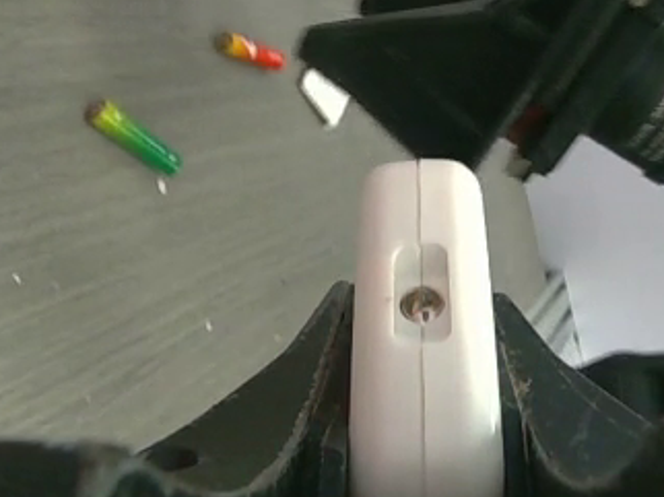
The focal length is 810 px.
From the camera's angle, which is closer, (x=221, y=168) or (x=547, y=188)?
(x=221, y=168)

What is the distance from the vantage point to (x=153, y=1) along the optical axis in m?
0.35

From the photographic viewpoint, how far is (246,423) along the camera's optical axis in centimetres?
8.9

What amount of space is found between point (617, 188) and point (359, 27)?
1.943ft

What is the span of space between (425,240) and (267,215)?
1.020 feet

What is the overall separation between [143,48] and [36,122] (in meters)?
0.07

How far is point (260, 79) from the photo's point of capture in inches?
16.37

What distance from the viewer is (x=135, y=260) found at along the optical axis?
0.32 m

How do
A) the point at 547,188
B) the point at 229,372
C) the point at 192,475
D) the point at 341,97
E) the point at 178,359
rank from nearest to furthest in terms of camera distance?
the point at 192,475
the point at 178,359
the point at 229,372
the point at 341,97
the point at 547,188

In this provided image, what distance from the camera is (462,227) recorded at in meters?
0.10

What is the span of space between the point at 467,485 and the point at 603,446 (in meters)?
0.01

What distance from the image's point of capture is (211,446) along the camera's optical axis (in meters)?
0.08

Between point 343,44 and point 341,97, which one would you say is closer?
point 343,44

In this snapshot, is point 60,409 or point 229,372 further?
point 229,372

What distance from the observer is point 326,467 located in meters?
0.09

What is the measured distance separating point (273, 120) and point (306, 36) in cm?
14.0

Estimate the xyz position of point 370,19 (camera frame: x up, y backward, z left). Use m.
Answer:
(0.077, -0.269, -0.013)

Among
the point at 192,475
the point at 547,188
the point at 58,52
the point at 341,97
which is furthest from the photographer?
the point at 547,188

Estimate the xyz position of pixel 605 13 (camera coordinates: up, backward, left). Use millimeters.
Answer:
(69, -226, -80)

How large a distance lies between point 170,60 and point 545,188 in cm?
55.0

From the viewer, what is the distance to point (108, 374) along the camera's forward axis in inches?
11.99

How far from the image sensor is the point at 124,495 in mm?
43

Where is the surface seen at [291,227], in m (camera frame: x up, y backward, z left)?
(0.011, -0.420, 0.019)
